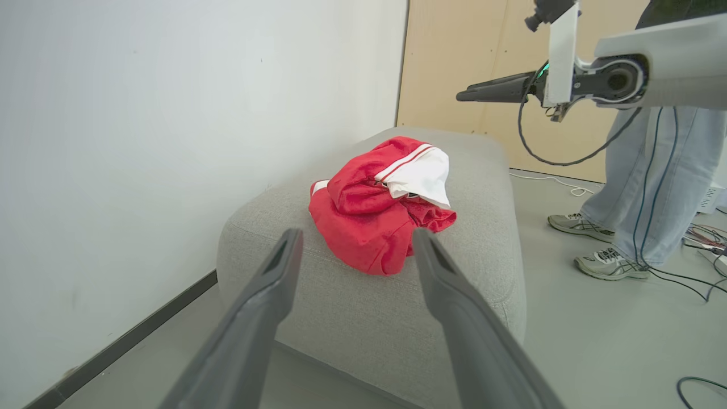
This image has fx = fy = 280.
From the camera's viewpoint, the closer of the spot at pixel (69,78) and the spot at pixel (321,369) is the spot at pixel (69,78).
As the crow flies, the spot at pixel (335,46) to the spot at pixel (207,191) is 0.760m.
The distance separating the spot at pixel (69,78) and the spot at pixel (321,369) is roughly 0.752m.
